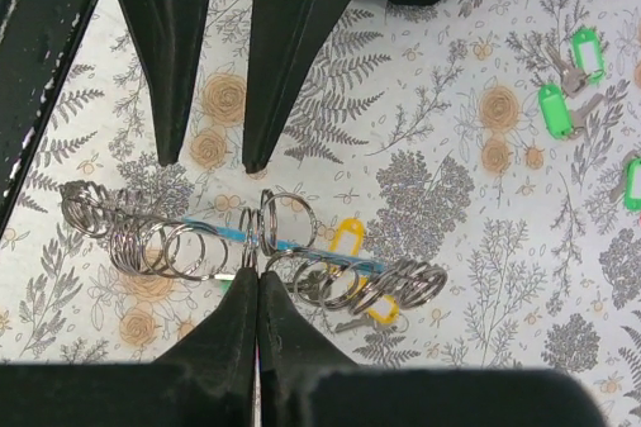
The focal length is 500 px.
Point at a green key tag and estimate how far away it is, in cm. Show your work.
Position in the image: (588, 50)
Edges: (582, 28), (594, 82)
Apparent span = sqrt((594 - 582)^2 + (82 - 28)^2) = 55 px
True span: about 5.0 cm
Distance = focal length * true span / apparent span = 500 * 5.0 / 55 = 45.5 cm
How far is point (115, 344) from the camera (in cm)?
37.5
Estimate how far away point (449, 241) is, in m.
0.43
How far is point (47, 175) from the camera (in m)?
0.36
